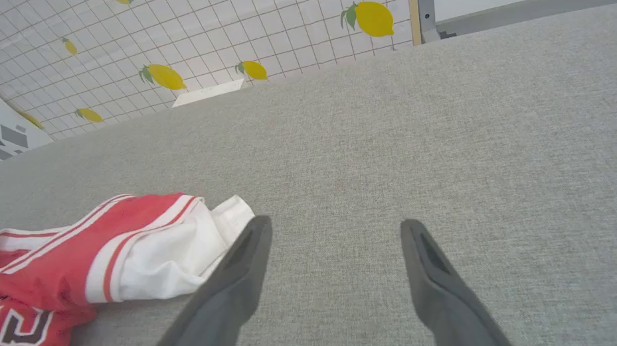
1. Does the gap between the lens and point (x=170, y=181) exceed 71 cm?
No.
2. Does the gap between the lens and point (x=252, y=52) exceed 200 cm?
No.
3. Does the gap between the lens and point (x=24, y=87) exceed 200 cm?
No.
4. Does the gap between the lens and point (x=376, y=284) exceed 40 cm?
No.
